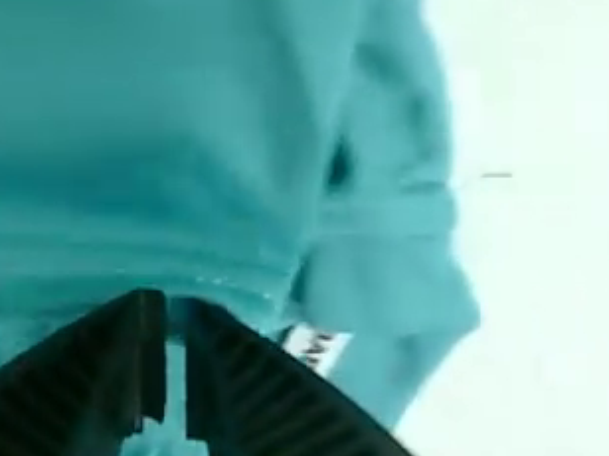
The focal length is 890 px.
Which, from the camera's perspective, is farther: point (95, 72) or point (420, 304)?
point (420, 304)

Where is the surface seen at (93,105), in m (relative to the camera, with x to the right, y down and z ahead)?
(-0.028, -0.016, 0.117)

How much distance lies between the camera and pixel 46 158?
0.120m

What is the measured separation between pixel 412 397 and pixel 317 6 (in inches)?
2.83

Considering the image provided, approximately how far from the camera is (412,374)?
0.494ft

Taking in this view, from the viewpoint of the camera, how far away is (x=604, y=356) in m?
0.156

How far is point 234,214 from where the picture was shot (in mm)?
127

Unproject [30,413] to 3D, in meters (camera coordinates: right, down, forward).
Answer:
(-0.032, 0.022, 0.102)

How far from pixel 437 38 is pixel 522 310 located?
0.161 ft

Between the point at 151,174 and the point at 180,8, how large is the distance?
0.024 metres

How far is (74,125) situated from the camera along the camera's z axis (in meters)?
0.118

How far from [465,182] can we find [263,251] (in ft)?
0.111

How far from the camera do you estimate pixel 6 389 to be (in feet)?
0.343

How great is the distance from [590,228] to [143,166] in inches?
2.78

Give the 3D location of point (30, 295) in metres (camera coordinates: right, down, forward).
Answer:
(-0.040, 0.010, 0.127)

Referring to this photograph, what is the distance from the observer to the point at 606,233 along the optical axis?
0.145 metres

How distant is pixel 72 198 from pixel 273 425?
0.145 feet

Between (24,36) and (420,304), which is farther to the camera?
(420,304)

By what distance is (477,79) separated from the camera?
0.434ft

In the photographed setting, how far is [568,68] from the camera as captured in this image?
132 millimetres
